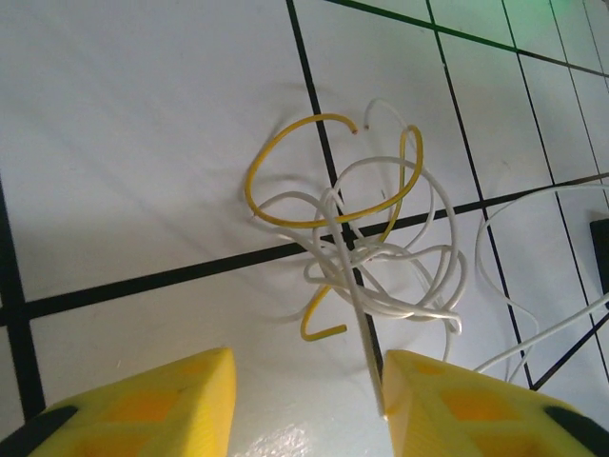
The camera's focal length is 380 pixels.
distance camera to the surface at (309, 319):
12.4 cm.
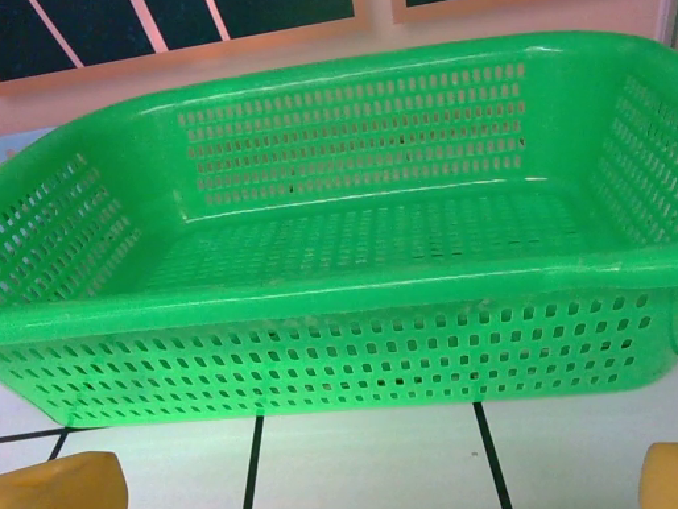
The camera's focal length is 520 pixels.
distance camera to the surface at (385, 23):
43.8 cm.
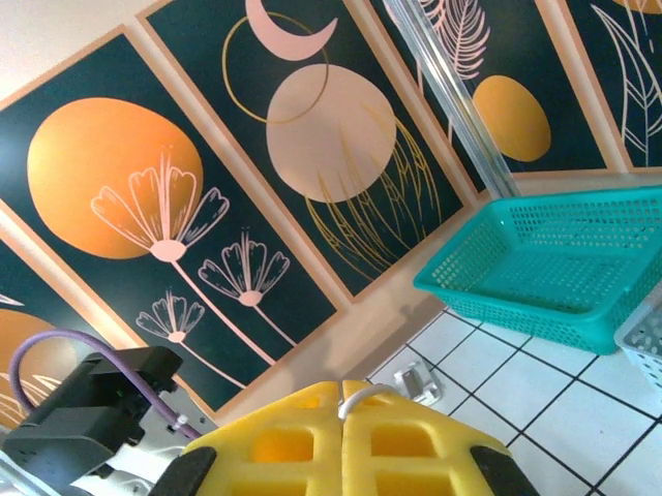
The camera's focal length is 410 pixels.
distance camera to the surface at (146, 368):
32.9 cm.
